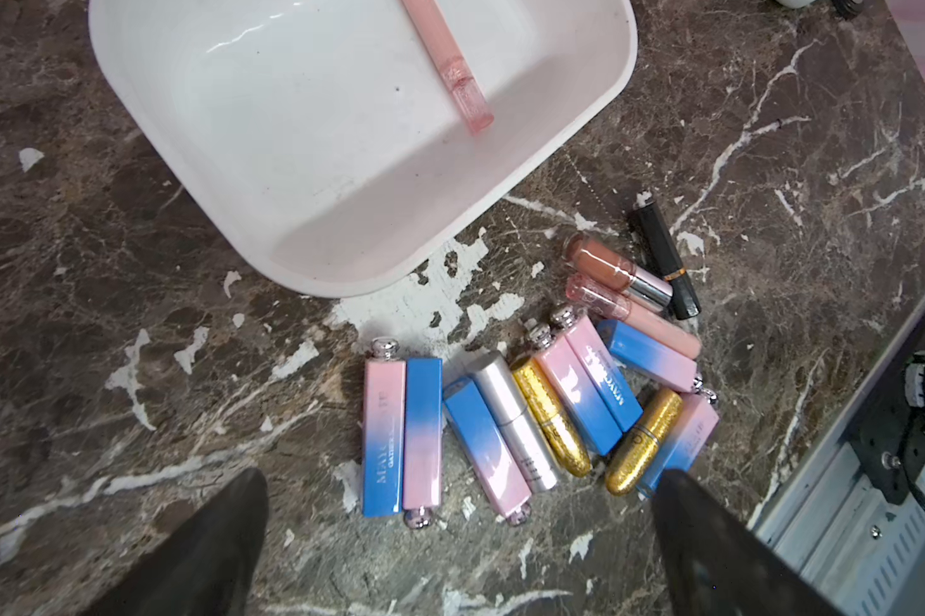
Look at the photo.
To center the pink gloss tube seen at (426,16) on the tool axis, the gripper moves 1 inch left and 4 inches up.
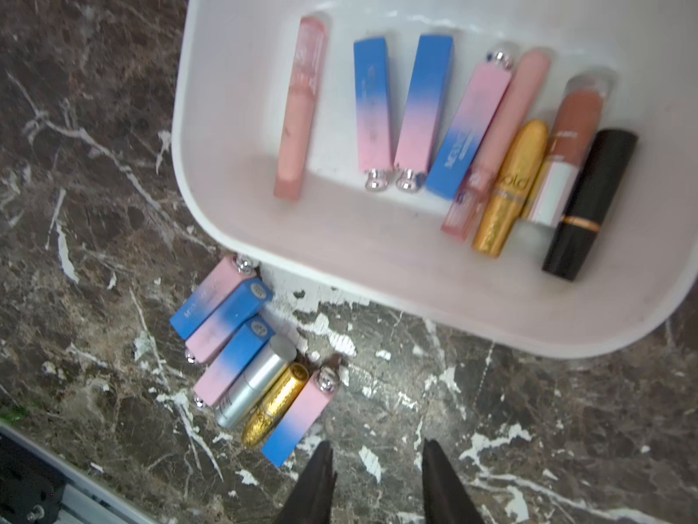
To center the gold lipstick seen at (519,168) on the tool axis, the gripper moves 3 inches right and 2 inches up.
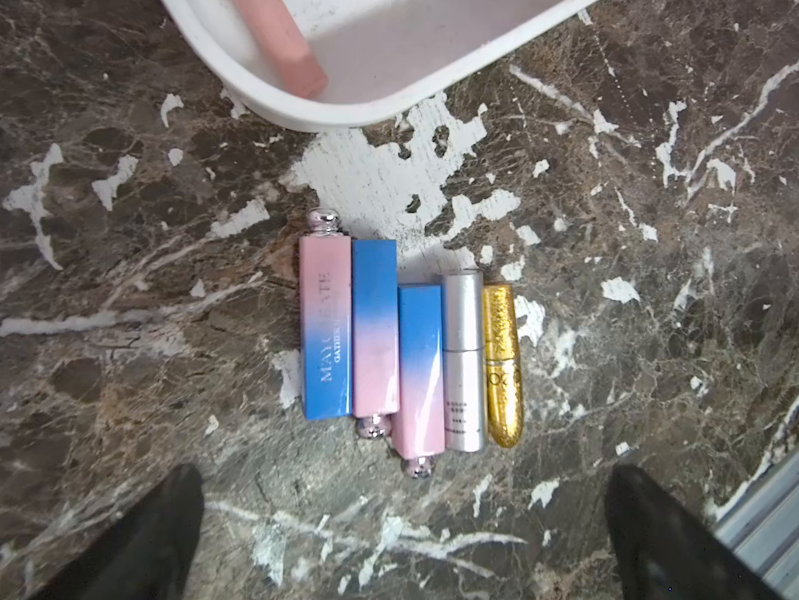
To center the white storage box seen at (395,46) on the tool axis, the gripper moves 0 inches left and 3 inches up.
